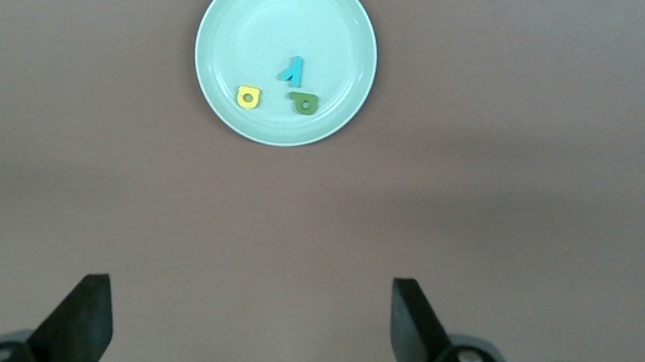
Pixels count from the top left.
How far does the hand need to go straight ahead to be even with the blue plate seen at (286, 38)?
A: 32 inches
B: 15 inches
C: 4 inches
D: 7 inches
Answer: B
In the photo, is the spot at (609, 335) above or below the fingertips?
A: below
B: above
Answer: A
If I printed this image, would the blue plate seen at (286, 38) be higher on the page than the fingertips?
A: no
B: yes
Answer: B
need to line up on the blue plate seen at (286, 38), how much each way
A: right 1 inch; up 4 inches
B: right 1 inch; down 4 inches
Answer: A
